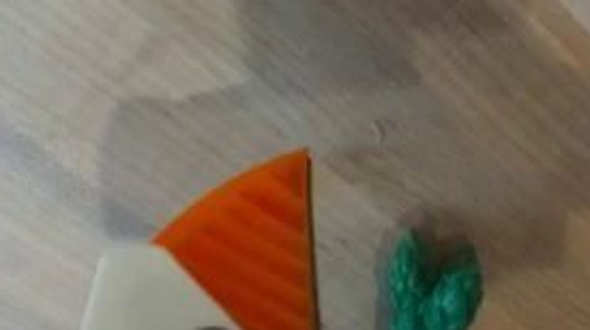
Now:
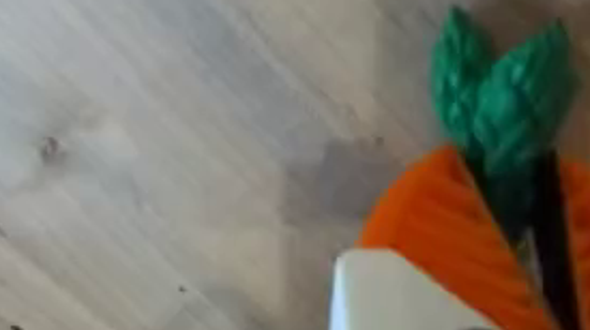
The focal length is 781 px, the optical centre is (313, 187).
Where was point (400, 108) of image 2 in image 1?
[334, 302]
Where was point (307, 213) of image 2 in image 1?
out of view
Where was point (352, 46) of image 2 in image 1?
hidden
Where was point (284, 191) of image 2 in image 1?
out of view
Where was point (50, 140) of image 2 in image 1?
out of view
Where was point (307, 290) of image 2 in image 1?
out of view
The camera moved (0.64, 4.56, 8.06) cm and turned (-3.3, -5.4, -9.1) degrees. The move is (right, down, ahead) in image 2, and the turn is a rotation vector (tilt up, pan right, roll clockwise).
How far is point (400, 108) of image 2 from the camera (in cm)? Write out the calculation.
Same point in image 1: (334, 302)
Lens distortion: small
Corrected for the turn = (334, 302) rotated by (3.3, 5.4, 9.1) degrees = (392, 265)
Parallax in y = 265 - 108 = 157 px
Pixels from centre = 265 - 187 = 78 px
Depth = (focal length · move down - pixels from centre · move ahead) / parallax = (781 · 4.56 - 78 · 8.06) / 157 = (3561.36 - 628.68) / 157 = 2932.68 / 157 = 18.7 cm
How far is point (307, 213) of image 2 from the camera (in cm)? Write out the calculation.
Same point in image 1: out of view, so can't triangulate
Depth ≈ 19.8 cm
